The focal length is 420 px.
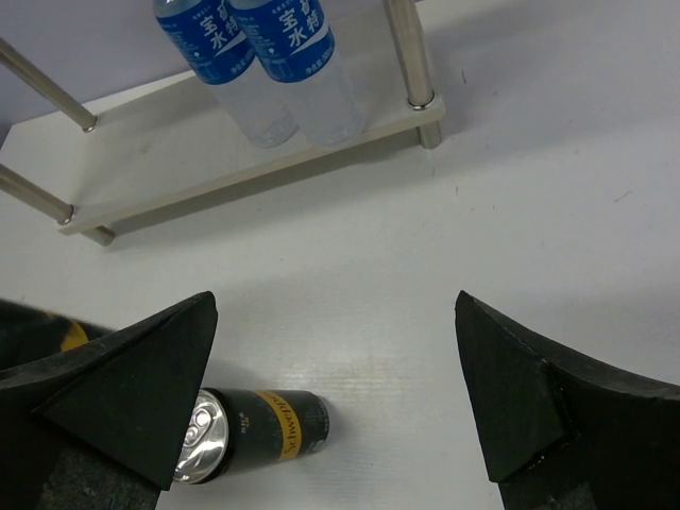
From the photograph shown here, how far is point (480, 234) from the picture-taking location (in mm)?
408

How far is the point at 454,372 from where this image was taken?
1.189ft

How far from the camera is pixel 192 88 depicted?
558 mm

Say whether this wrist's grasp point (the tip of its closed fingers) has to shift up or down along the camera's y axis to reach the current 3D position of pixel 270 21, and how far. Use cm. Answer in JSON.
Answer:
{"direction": "up", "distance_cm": 18.6}

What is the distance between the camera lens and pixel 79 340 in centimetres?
32.2

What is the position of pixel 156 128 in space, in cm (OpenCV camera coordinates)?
(-25.3, -16.5, 54.7)

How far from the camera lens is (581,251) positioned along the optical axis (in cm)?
37.1

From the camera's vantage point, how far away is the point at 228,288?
478 mm

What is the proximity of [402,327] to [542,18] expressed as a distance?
0.415m

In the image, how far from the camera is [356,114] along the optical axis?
41.2 centimetres

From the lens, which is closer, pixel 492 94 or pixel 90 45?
pixel 492 94

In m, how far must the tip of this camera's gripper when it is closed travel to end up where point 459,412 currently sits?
0.250

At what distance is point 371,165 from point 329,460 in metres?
0.313

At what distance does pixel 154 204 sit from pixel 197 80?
192mm

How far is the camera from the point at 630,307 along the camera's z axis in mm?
340

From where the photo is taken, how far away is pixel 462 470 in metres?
0.329

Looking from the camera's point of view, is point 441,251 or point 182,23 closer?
point 182,23

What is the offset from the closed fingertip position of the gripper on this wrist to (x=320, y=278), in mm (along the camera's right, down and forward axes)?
(-25, 9, 296)

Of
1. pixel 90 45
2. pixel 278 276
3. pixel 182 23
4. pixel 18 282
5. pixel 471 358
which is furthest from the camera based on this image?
pixel 90 45

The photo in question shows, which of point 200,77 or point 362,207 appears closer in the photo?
point 200,77

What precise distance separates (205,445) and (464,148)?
14.84 inches

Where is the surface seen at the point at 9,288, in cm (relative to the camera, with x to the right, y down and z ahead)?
(-50.0, 5.2, 60.7)

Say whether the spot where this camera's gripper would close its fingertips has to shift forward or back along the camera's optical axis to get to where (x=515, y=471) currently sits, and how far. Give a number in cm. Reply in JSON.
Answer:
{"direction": "back", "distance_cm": 5.6}

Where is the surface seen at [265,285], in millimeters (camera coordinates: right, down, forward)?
(-93, 36, 464)

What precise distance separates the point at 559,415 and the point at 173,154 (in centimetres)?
52.6

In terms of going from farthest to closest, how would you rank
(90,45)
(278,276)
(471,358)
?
(90,45), (278,276), (471,358)
